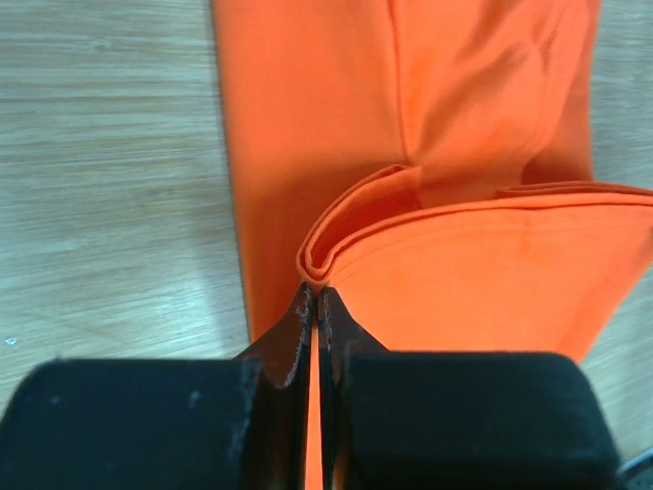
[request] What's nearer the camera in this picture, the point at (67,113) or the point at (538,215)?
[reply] the point at (67,113)
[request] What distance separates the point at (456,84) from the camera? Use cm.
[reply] 21.7 cm
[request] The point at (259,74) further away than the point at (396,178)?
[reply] no
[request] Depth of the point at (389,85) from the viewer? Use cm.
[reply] 20.2 cm
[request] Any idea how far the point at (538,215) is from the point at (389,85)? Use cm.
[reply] 10.6 cm
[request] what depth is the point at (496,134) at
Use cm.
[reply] 23.0 cm
